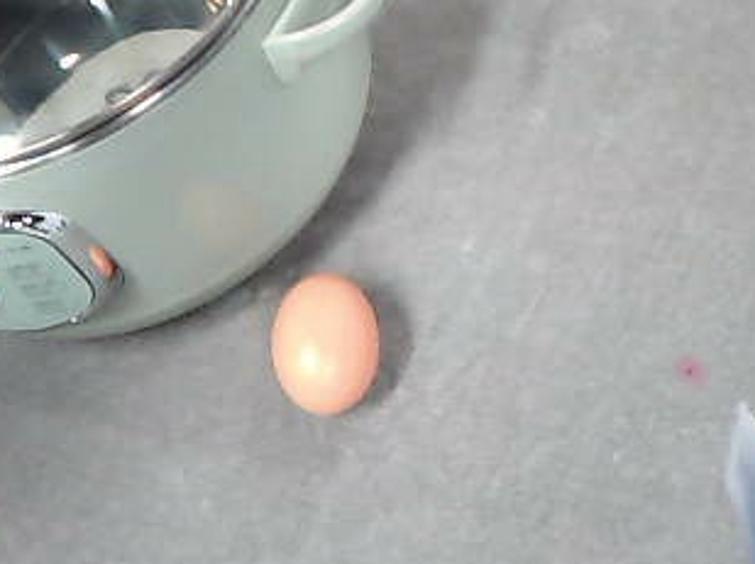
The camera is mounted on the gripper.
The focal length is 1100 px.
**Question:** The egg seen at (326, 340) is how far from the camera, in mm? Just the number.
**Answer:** 422

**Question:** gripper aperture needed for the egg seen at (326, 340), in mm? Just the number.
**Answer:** 42

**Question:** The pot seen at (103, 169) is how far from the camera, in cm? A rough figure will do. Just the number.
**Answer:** 38

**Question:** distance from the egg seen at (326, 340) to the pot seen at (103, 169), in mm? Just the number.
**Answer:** 106

